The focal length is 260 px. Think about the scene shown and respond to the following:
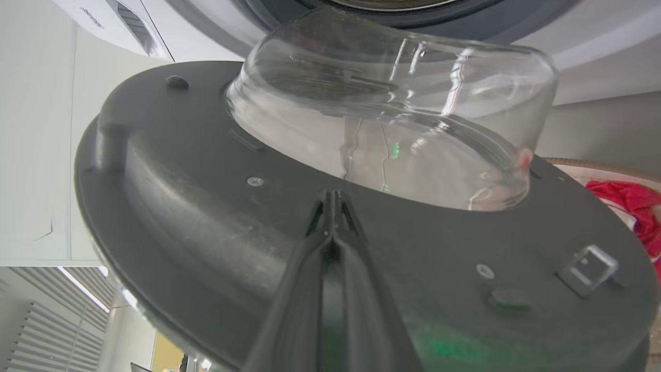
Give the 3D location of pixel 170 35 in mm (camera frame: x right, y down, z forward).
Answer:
(-227, -212, 360)

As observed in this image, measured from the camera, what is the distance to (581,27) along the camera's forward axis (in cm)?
26.1

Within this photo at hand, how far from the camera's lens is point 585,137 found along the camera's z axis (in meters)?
0.46

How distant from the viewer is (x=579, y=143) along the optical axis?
1.527 feet

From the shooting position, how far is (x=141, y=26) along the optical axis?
1.121ft

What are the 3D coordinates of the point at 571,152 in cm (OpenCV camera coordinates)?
(46.9, -5.9, 47.4)

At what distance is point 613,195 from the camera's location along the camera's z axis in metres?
0.39

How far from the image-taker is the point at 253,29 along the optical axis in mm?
346

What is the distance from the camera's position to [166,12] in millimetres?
312

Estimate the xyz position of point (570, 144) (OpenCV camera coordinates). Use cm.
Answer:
(47.0, -7.3, 47.8)

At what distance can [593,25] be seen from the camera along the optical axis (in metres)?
0.25

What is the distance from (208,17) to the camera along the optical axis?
1.063 feet
